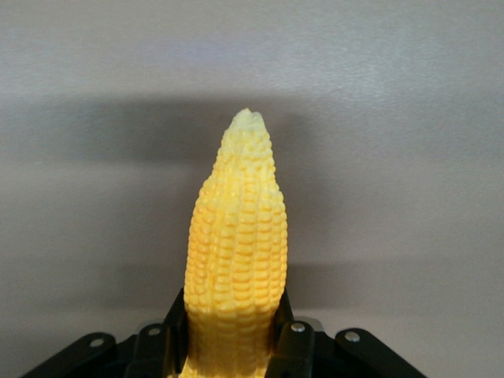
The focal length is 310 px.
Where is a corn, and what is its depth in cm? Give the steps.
Position in the image: (237, 255)
Opposite edges: (189, 242), (286, 245)
Size in pixels = sqrt((286 - 189)^2 + (245 - 242)^2) = 97 px
Physical size ≈ 4.2 cm
Distance = focal length * physical size / size in pixels = 310 * 4.2 / 97 = 13.4 cm
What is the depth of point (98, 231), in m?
0.16
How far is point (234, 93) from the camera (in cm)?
14.1
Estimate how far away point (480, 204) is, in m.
0.15
